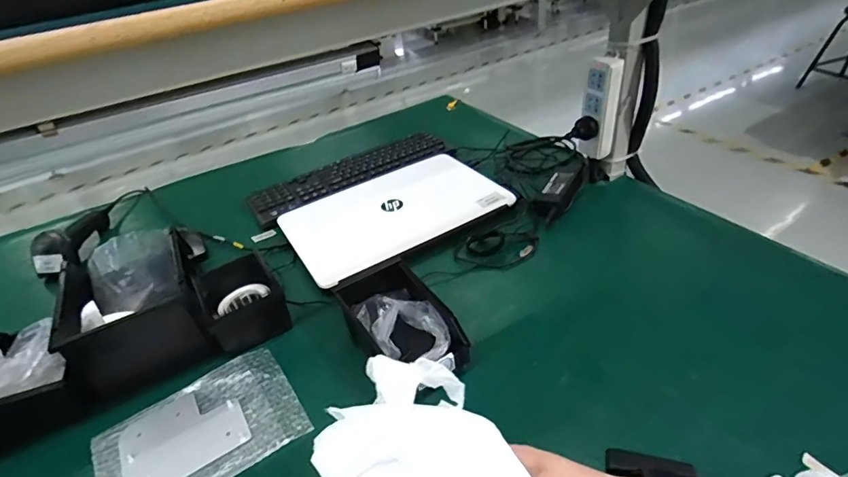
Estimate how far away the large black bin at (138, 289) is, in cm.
64.7
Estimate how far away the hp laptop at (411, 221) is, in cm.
85.6
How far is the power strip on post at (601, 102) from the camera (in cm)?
79.1
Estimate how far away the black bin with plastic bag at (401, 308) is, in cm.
61.6
